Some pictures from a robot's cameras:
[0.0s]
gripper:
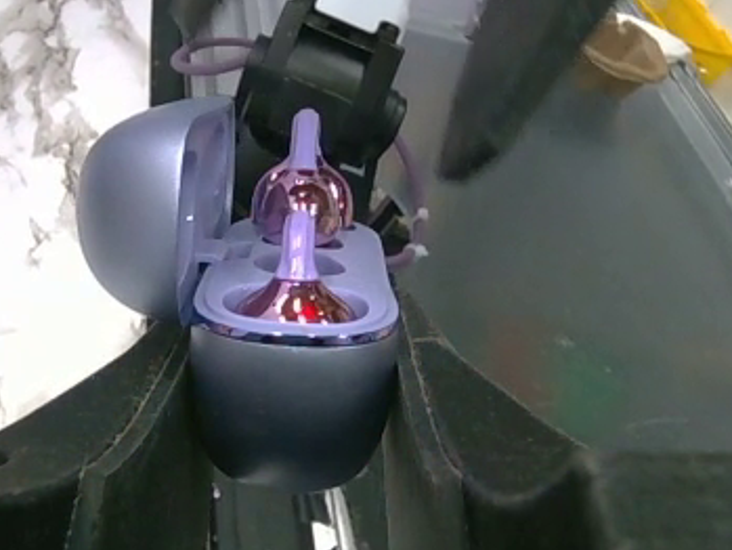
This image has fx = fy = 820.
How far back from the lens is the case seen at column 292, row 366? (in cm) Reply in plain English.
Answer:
It's 10.7 centimeters away.
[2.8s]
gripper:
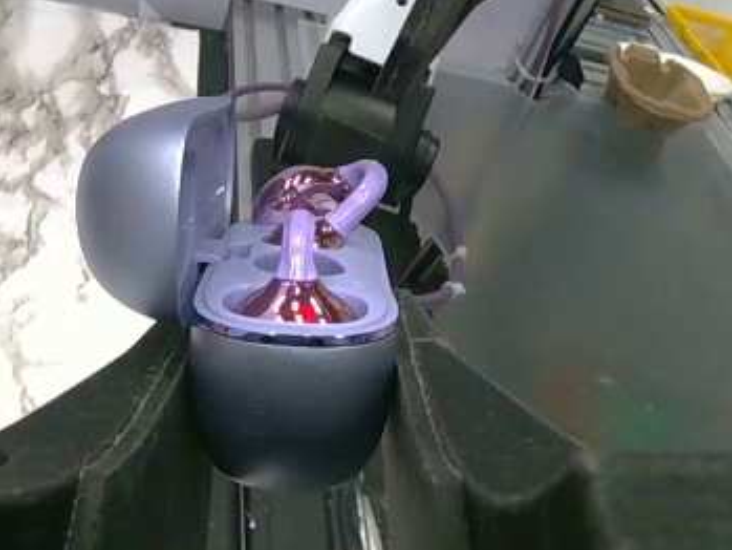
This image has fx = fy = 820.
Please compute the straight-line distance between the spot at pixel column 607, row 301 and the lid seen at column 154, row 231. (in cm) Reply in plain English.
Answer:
I get 54.4 centimeters.
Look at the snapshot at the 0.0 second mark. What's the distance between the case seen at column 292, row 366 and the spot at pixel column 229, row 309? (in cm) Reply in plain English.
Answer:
About 1.3 centimeters apart.
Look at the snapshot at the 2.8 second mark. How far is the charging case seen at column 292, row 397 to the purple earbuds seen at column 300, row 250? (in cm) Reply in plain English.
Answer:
Roughly 2.4 centimeters.
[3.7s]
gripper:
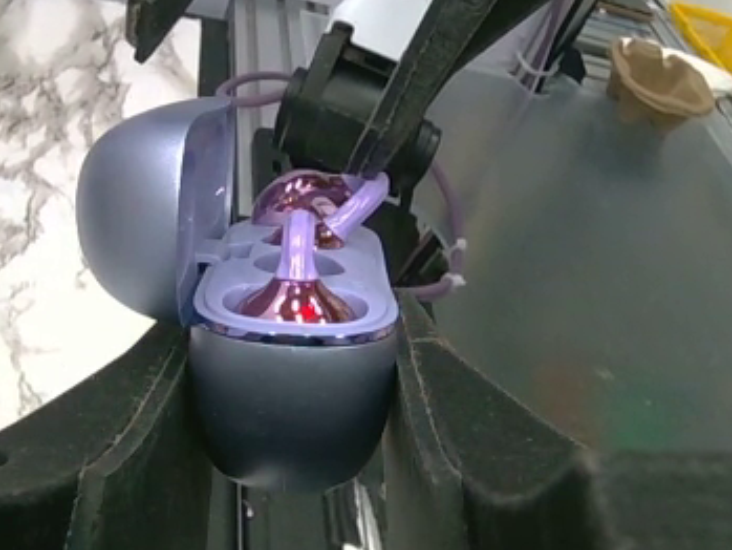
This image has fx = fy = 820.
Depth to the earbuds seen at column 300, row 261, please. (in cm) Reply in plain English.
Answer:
12.4 centimeters.
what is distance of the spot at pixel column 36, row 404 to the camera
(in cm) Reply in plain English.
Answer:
40.4 centimeters, roughly.
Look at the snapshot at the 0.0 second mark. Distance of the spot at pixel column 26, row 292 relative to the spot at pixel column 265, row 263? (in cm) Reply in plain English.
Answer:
Best guess: 34.3 centimeters.
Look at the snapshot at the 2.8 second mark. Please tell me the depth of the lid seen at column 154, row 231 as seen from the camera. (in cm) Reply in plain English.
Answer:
The camera is 11.9 centimeters from the lid seen at column 154, row 231.
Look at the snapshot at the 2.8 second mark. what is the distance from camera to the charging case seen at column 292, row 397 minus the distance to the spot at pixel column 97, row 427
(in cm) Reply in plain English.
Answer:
Estimated 2.4 centimeters.
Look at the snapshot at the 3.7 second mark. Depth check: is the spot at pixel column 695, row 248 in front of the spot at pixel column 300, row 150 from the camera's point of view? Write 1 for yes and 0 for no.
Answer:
0
